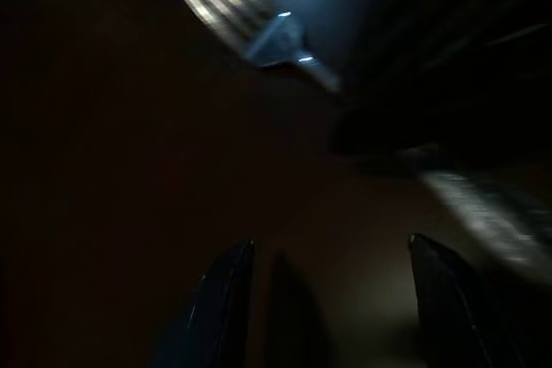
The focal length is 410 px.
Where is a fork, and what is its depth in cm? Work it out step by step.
Pixel: (266, 35)
Opposite edges: (245, 58), (279, 11)
Apparent span = sqrt((279 - 245)**2 + (58 - 11)**2) = 58 px
True span ~ 2.1 cm
Depth = focal length * true span / apparent span = 410 * 2.1 / 58 = 14.8 cm
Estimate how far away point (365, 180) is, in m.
0.120
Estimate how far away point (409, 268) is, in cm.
11.3
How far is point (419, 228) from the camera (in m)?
0.115
